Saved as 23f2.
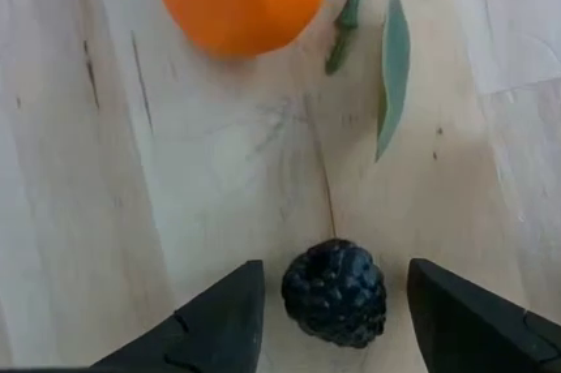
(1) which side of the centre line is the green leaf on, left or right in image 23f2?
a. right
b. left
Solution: a
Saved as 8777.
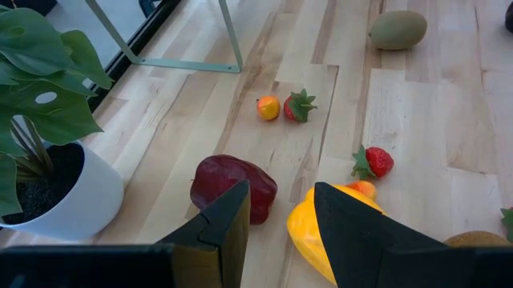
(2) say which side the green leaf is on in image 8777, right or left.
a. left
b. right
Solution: a
